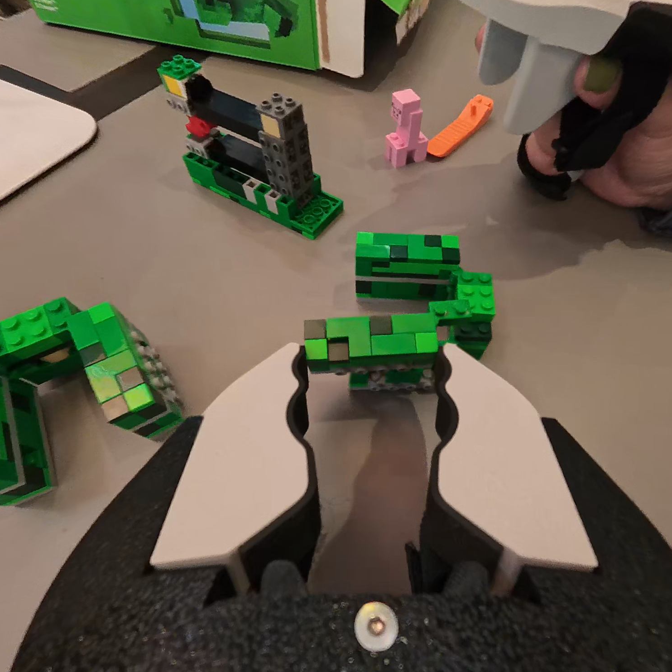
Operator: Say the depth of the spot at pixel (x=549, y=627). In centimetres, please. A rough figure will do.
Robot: 4 centimetres from the camera.
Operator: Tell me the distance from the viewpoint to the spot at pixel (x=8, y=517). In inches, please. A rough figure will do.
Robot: Approximately 6 inches.
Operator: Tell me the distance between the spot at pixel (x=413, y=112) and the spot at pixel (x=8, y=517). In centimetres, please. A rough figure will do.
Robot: Estimated: 28 centimetres.
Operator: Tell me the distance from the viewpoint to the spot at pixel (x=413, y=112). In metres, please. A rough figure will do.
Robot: About 0.23 metres.
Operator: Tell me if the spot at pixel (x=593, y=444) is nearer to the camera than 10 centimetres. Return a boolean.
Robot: False
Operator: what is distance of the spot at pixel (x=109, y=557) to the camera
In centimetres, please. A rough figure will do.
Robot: 6 centimetres.
